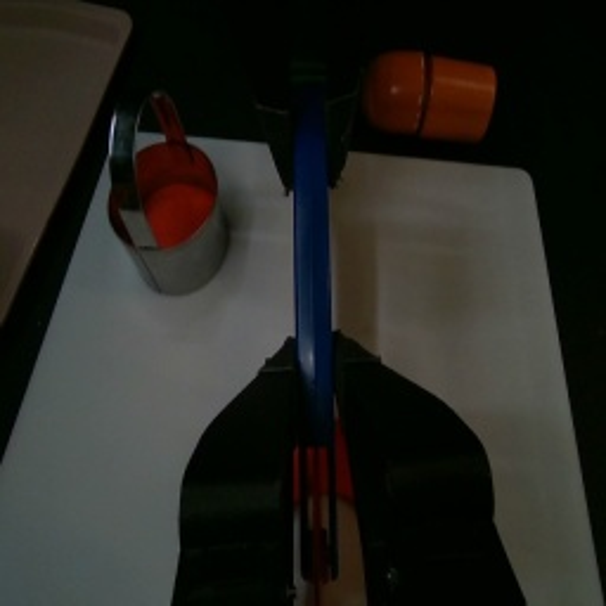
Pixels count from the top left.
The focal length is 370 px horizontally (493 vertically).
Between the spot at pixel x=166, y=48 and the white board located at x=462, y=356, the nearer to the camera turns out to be the white board located at x=462, y=356.
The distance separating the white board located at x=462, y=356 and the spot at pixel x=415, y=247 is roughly 48mm.
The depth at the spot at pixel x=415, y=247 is 193mm.
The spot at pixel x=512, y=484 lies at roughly 158mm from the camera.
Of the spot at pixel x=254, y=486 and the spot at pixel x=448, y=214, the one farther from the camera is the spot at pixel x=448, y=214.
